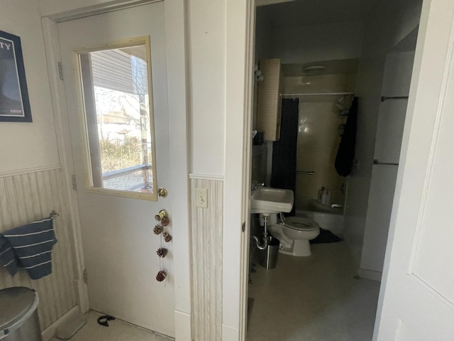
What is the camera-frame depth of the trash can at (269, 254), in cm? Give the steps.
Edge pixels: (271, 236), (266, 269)
True span parallel to the image plane ≈ 34.7 cm
Apparent span = sqrt((271 - 266)^2 + (269 - 236)^2) = 33 px
Focal length ≈ 220 px
Depth = focal length * true span / apparent span = 220 * 34.7 / 33 = 231.3 cm
